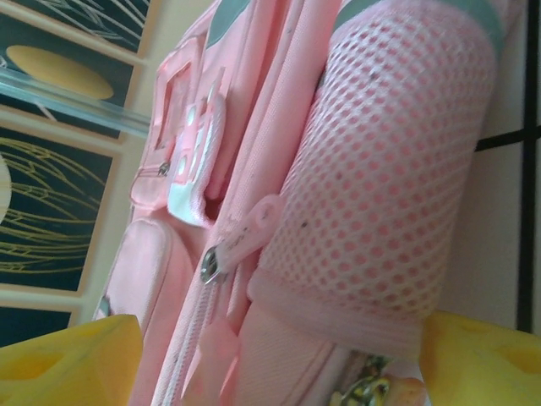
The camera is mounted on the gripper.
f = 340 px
The bag at [325, 130] right of the gripper?

yes

Along the gripper's own up/down axis, how far is the bag at [325, 130] from the gripper's pointing line in cm? Roughly is fine.

up by 5 cm

distance from camera to the bag at [325, 130] in cm? Roughly is fine.

9 cm

